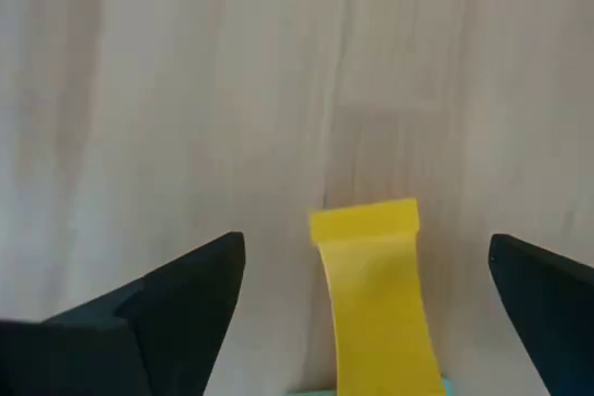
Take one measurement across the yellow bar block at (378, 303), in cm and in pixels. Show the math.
Physical span ≈ 2.9 cm
Opposite edges: (333, 310), (422, 297)
Apparent span = √((422 − 333)² + (310 − 297)²) = 90 px
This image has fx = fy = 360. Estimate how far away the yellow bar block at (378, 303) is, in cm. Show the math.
Distance = focal length × physical span / apparent span = 360 × 2.9 / 90 = 11.6 cm
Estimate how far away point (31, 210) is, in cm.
13.9
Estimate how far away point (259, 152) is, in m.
0.135
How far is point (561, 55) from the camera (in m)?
0.131
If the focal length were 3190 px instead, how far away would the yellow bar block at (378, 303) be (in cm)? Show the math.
Distance = focal length × physical span / apparent span = 3190 × 2.9 / 90 = 102.8 cm
